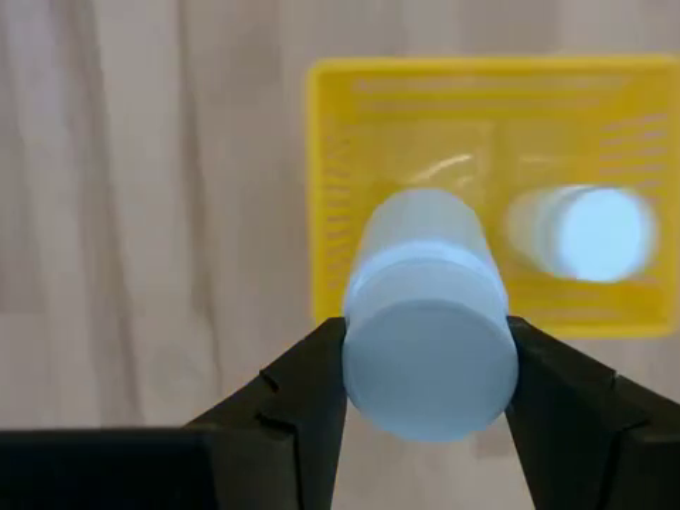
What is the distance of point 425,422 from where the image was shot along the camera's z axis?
9.3cm

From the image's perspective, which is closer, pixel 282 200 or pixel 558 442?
pixel 558 442

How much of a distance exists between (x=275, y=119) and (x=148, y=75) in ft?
0.23

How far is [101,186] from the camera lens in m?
0.25

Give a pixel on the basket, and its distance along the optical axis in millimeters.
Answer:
(343, 169), 235 millimeters

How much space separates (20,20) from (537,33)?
263 millimetres

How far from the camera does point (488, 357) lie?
3.36 inches

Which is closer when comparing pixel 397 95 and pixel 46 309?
pixel 397 95

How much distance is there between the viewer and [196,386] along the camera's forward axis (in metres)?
0.27

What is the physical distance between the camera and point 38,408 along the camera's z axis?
27.7 centimetres

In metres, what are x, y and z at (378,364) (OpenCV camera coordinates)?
(0.008, 0.022, 0.090)

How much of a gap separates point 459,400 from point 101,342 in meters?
0.24

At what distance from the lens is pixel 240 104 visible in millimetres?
240

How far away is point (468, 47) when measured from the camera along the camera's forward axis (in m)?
0.23

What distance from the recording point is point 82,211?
10.10 inches

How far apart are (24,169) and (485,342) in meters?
0.27

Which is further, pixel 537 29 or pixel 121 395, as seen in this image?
pixel 121 395

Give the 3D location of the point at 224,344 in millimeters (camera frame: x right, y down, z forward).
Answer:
(-64, 50, 261)
